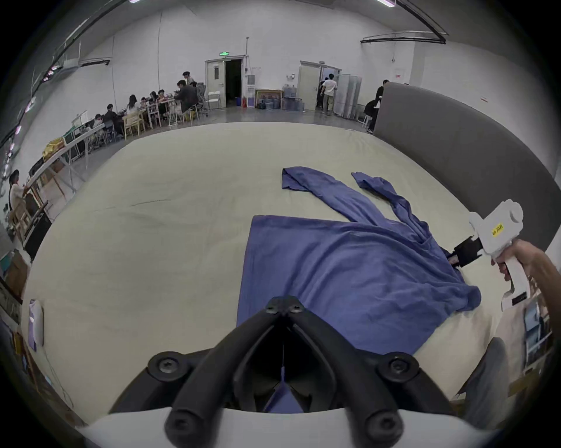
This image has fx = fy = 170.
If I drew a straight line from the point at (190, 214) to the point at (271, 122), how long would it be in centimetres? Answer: 96.5
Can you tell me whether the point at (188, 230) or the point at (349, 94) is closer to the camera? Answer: point at (188, 230)
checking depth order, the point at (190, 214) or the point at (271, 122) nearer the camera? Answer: point at (190, 214)
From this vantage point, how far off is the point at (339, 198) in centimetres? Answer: 38.5
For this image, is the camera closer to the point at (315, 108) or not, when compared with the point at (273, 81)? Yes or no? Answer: no
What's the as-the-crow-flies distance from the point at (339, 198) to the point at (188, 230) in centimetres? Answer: 34.6
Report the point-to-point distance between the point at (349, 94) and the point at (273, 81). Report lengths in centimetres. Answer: 286.6
